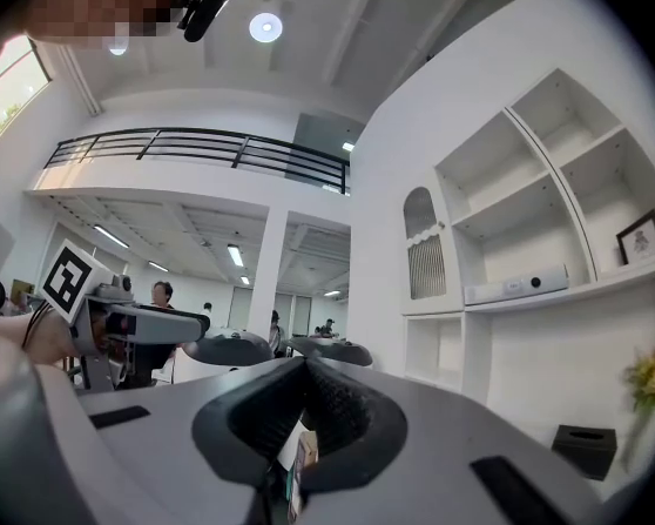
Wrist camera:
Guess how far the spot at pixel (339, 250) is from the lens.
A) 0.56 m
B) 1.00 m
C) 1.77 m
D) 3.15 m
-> D)
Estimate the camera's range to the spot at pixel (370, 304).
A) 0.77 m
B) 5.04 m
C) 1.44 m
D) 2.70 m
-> C)
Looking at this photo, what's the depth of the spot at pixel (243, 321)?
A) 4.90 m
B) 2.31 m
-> A)
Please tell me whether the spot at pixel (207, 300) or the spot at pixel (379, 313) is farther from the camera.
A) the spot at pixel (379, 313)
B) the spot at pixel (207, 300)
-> B)
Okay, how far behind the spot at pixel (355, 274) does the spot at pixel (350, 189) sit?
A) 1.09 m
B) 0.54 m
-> B)
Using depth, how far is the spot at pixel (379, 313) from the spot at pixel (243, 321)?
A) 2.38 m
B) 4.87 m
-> B)
